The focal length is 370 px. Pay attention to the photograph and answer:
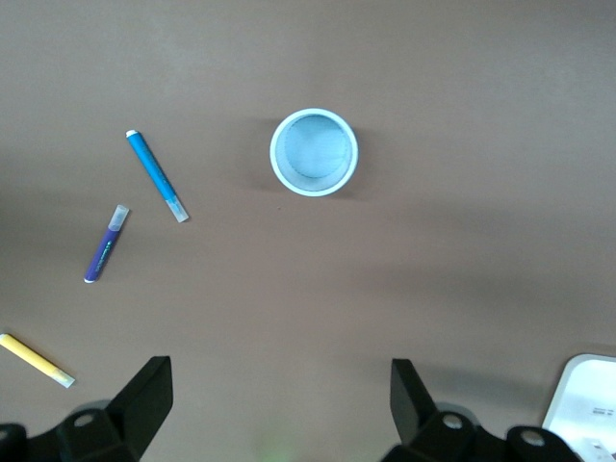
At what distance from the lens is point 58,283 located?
1.829 ft

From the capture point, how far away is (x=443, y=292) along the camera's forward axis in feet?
1.736

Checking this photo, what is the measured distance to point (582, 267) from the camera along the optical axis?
1.665 ft

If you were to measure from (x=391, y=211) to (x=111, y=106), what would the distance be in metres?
0.390

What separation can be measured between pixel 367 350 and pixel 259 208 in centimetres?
26.9

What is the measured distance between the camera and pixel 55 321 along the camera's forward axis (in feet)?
1.895

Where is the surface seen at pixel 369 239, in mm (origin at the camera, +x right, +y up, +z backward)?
(81, -9, -512)

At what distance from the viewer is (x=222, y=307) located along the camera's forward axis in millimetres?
555

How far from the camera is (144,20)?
0.445 m

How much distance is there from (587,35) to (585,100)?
0.072m

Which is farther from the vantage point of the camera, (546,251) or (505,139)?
(546,251)

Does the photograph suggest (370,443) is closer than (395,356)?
No

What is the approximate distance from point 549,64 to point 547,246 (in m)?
0.231

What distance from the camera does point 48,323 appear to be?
1.901 feet

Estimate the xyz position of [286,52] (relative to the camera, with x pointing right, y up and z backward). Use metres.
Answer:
(-0.029, 0.218, -0.448)

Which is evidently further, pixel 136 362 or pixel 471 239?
pixel 136 362

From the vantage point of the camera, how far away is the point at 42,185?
51.3cm
